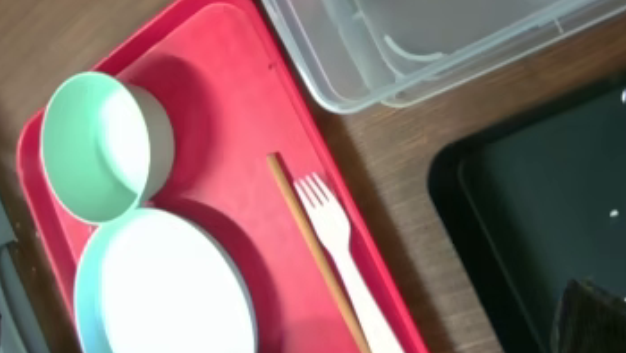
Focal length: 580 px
Operator: gripper close to the large round white plate seen at (163, 307): should it move right or left to line up?
Robot: left
Operator: Looking through the camera, how would the red tray seen at (199, 56) have to move, left/right, up/down and forward/back, to end up at the large round white plate seen at (163, 307)? Use centimetres.
Robot: left by 3.3 cm; down by 20.5 cm; forward by 2.1 cm
